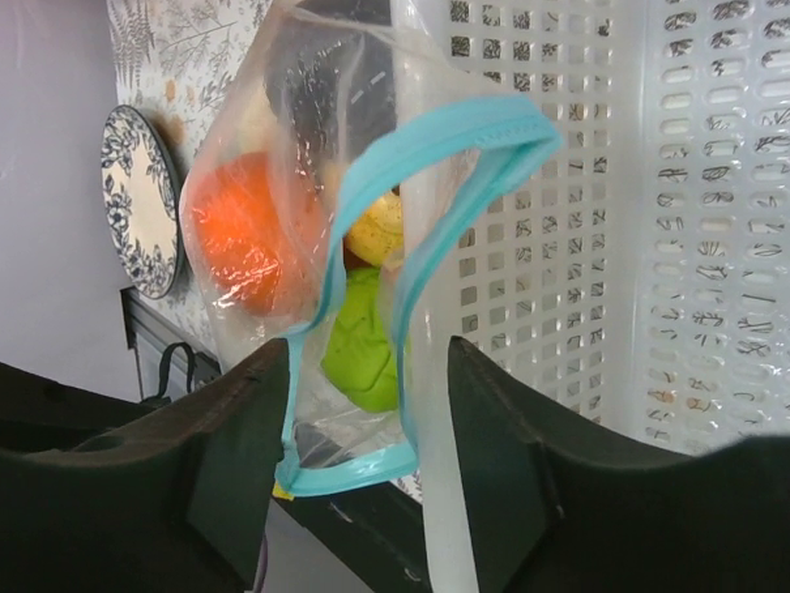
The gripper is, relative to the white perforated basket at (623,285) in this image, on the left.
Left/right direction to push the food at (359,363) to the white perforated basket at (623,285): right.
